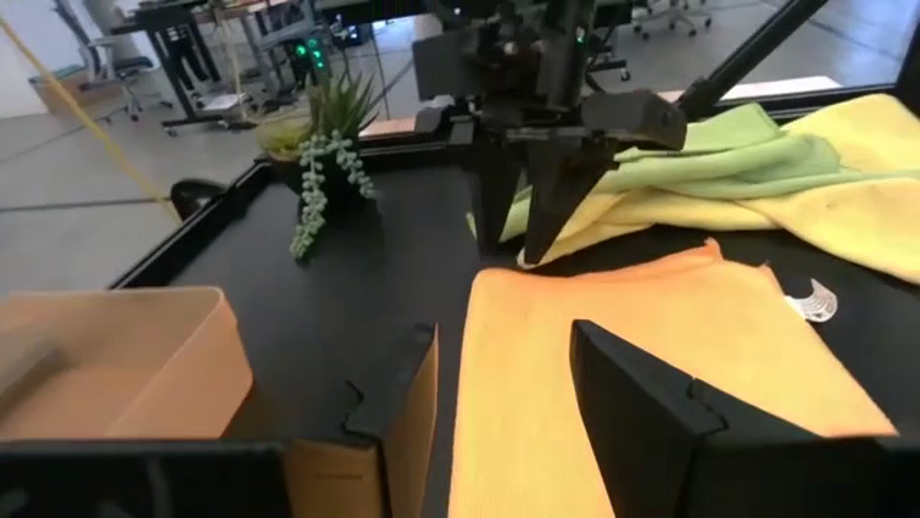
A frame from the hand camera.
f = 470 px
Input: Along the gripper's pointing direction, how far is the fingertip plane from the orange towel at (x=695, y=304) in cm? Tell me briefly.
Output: About 17.0 cm.
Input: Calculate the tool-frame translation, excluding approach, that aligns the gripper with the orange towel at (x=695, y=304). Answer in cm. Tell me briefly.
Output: Move the gripper 13.5 cm right and 6.8 cm down.
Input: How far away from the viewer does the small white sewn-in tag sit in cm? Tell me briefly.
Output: Looks like 27.9 cm.
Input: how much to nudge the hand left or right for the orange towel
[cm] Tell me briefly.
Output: Just about 13.5 cm right.
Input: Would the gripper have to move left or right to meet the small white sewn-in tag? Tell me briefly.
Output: Right for the small white sewn-in tag.
